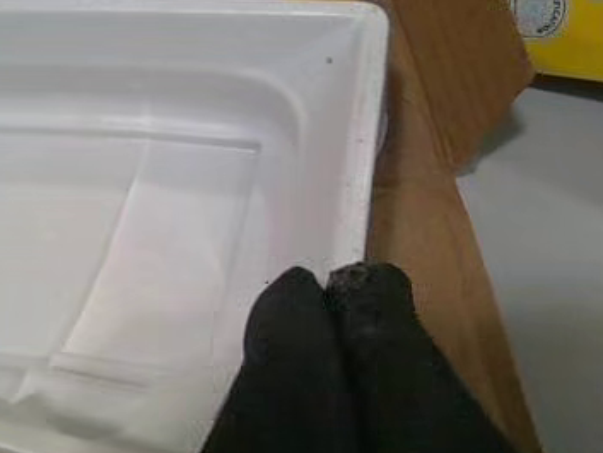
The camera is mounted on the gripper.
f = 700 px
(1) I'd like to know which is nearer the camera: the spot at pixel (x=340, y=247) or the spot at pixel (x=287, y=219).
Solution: The spot at pixel (x=340, y=247)
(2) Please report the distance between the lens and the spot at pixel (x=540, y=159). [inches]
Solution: 6.5 inches
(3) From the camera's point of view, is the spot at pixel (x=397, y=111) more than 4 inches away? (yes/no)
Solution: Yes
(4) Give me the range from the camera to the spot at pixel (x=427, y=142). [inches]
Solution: 6.2 inches
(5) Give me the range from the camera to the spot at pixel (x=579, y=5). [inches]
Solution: 6.4 inches
